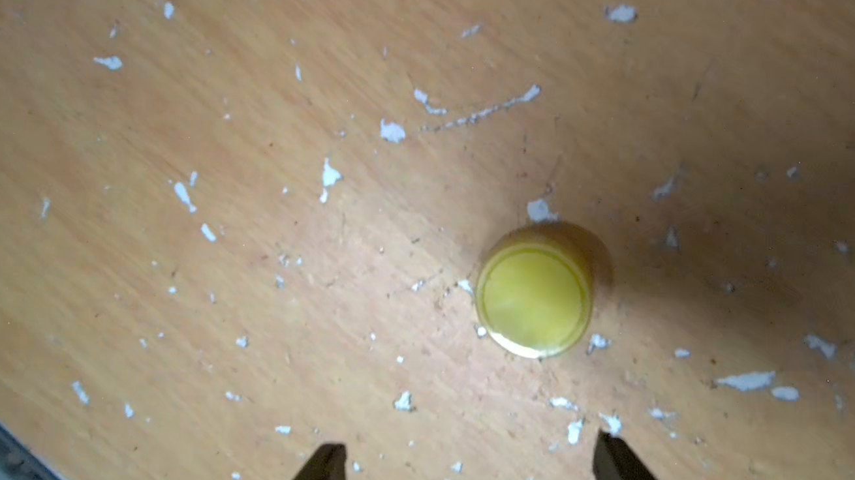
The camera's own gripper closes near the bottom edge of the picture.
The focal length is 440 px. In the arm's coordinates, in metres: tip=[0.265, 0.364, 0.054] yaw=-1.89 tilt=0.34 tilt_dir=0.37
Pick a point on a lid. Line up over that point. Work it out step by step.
Lid: pixel (534, 296)
Going straight down, the gripper lands at: (494, 354)
Offset right in the image ≈ 0.012 m
Offset up in the image ≈ 0.024 m
Image right, in the arm's axes = (cos(yaw), sin(yaw)) = (cos(-1.89), sin(-1.89)) = (-0.314, -0.949)
Image up, in the arm's axes = (-sin(yaw), cos(yaw)) = (0.949, -0.314)
Move = offset right * image right + offset up * image up = 0.012 * (-0.314, -0.949) + 0.024 * (0.949, -0.314) = (0.019, -0.019) m
Goal = tip + move = (0.265, 0.364) + (0.019, -0.019) = (0.284, 0.345) m
Length of the move = sqrt(0.019^2 + (-0.019)^2) = 0.027 m
Lined up before moving (within 0.02 m)? 0.027 >= 0.02, so no
